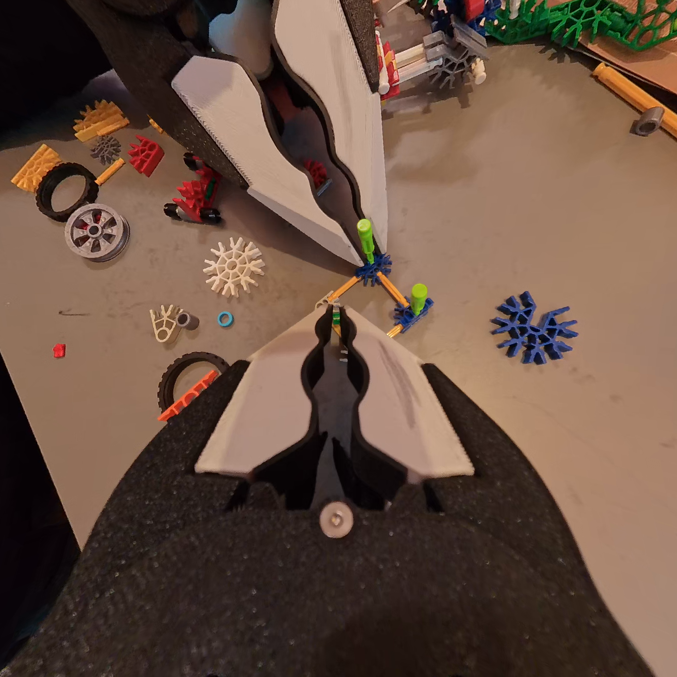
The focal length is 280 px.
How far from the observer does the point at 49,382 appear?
0.182 m

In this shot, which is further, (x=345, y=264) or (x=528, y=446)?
(x=345, y=264)

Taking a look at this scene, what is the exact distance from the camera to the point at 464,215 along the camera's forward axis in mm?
167

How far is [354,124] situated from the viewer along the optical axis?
0.113 meters

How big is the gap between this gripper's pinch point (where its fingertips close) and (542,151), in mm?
154

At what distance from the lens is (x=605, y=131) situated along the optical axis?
164 millimetres

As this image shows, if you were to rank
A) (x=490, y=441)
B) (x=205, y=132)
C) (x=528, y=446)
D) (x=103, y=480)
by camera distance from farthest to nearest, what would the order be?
(x=103, y=480), (x=528, y=446), (x=205, y=132), (x=490, y=441)

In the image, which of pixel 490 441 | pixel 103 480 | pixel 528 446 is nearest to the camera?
pixel 490 441

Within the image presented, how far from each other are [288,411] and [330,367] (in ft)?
0.273

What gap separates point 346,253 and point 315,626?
13.4 cm

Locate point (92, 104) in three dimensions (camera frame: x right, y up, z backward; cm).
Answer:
(-19.3, 18.4, -22.3)

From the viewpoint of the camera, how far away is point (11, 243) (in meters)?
0.209

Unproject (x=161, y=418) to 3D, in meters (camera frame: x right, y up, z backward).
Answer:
(-0.096, -0.044, -0.155)

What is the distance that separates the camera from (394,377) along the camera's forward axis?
9.0 cm

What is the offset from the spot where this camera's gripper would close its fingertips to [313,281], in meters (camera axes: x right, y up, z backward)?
(-0.015, 0.020, -0.020)

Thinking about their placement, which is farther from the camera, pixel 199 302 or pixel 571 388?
pixel 199 302

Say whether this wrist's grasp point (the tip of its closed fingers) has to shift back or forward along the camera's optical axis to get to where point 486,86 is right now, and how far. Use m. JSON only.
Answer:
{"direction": "forward", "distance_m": 0.028}

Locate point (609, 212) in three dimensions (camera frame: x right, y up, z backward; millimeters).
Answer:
(148, 69, -155)

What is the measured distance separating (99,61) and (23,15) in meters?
0.037

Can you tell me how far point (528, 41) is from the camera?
7.18 inches

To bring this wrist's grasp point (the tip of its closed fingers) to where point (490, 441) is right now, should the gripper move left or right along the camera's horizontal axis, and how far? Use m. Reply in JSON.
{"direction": "right", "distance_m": 0.037}

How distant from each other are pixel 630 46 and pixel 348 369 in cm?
23.4

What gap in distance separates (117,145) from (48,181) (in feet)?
0.183

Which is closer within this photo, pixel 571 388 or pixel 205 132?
pixel 205 132

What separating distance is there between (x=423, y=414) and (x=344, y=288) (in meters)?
0.101

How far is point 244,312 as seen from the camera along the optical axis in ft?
0.572

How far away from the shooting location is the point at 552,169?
16.4 cm
